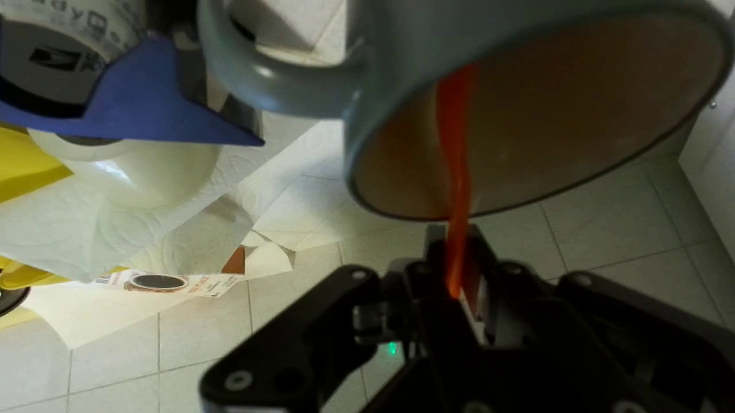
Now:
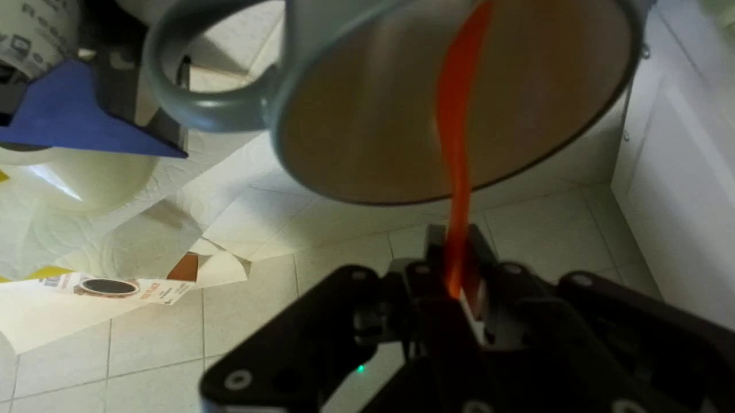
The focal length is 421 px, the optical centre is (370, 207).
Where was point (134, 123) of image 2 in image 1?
[209, 108]
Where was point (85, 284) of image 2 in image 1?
[135, 280]
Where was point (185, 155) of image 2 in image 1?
[260, 142]
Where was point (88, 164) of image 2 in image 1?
[156, 157]
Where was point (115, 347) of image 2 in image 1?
[165, 341]
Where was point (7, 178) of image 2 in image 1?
[71, 174]
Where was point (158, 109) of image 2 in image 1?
[228, 94]
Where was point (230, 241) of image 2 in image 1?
[276, 231]
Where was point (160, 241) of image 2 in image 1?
[215, 235]
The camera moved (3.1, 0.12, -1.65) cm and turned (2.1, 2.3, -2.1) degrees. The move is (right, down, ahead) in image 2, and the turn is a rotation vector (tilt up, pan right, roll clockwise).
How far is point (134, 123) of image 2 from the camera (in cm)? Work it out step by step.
In image 1: (209, 108)
Lens distortion: small
With the camera's turn undone = (209, 108) rotated by (-2.1, -2.3, 2.1) degrees = (194, 117)
Parallax in x = 194 - 134 = 60 px
Pixels from centre = 194 - 370 = -176 px
Depth = (focal length × move right - pixels from centre × move ahead) / parallax = (421 × 3.1 - (-176) × (-1.65)) / 60 = (1305.1 - 290.4) / 60 = 1014.7 / 60 = 16.9 cm
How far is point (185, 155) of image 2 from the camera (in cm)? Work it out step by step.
In image 1: (260, 142)
Lens distortion: small
With the camera's turn undone = (260, 142) rotated by (-2.1, -2.3, 2.1) degrees = (245, 153)
Parallax in x = 245 - 185 = 60 px
Pixels from centre = 245 - 370 = -125 px
Depth = (focal length × move right - pixels from centre × move ahead) / parallax = (421 × 3.1 - (-125) × (-1.65)) / 60 = (1305.1 - 206.25) / 60 = 1098.85 / 60 = 18.3 cm
